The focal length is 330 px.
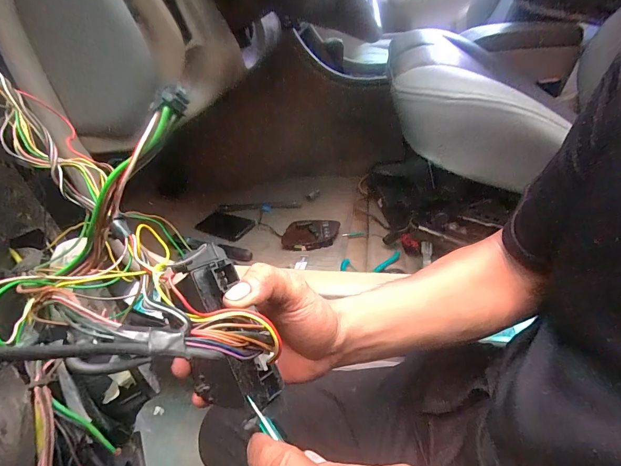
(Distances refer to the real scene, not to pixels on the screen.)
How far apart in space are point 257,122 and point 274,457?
31.24 inches

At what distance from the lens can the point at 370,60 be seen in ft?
4.48

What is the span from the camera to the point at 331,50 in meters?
1.11

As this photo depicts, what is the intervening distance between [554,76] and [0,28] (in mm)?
1149

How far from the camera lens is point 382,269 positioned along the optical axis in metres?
0.70

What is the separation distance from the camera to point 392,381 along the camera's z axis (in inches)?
16.19

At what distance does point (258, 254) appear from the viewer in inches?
30.56

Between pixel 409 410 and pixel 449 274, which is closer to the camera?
pixel 449 274

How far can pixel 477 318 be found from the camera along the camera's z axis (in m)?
0.32

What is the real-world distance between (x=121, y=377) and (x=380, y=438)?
0.930ft

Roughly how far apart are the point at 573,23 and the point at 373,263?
0.83 m

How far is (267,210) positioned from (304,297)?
715 millimetres

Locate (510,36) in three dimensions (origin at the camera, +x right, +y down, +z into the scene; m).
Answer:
(0.533, -0.523, 0.882)

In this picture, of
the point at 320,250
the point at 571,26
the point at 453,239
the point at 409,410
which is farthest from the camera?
the point at 571,26

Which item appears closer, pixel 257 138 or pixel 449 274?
pixel 449 274

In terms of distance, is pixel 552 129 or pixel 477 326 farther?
pixel 552 129

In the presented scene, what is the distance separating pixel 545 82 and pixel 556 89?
0.04 m

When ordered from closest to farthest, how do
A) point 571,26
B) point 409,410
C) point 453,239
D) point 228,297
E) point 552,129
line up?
point 228,297 < point 409,410 < point 552,129 < point 453,239 < point 571,26

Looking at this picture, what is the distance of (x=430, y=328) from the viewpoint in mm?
302

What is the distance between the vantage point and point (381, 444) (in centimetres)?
37.5

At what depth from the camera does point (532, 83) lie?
0.91m

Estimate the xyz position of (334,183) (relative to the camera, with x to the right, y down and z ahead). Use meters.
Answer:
(0.073, -0.150, 0.993)

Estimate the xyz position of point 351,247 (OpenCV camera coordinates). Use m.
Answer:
(0.094, 0.033, 0.768)
